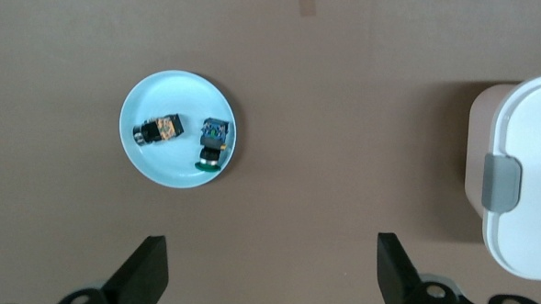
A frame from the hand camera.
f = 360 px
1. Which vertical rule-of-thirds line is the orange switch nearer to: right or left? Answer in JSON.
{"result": "left"}
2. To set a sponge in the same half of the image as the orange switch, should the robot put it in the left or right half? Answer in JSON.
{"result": "left"}
